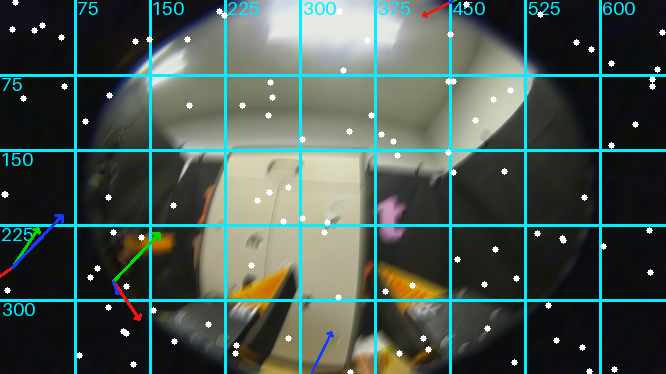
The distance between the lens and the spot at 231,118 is 2.01 meters.
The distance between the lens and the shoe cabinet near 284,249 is 0.44 meters.
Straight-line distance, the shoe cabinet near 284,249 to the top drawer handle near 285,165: 0.33 meters.
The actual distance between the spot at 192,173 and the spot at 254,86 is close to 1.55 meters.
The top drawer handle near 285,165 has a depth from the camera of 0.57 meters.
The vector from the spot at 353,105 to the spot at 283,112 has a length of 1.06 meters.
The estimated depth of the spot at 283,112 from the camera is 2.19 meters.
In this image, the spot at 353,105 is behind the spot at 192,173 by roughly 1.02 meters.
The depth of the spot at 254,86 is 1.60 meters.
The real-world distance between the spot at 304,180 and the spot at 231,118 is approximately 2.48 meters.
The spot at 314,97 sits 1.91 meters from the camera.
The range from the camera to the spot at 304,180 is 0.54 meters.
